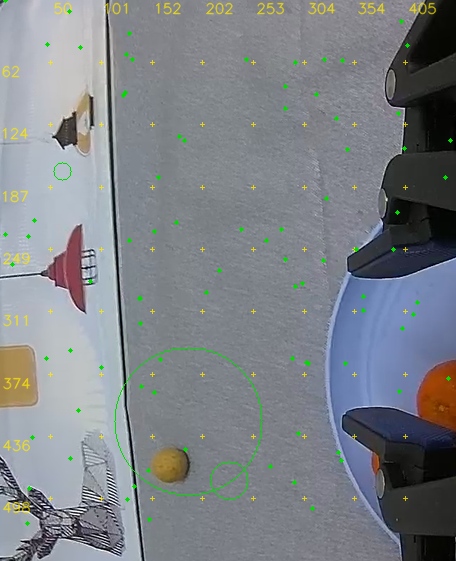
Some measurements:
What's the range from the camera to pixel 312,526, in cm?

30.7 cm

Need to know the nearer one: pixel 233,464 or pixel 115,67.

Pixel 233,464

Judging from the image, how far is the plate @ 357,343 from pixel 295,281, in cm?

6.3 cm

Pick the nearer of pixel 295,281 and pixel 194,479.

Pixel 295,281

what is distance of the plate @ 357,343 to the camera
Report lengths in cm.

26.9 cm

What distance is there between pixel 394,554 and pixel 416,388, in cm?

10.0 cm

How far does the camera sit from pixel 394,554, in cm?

26.5 cm

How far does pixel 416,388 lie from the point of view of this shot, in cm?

25.6 cm

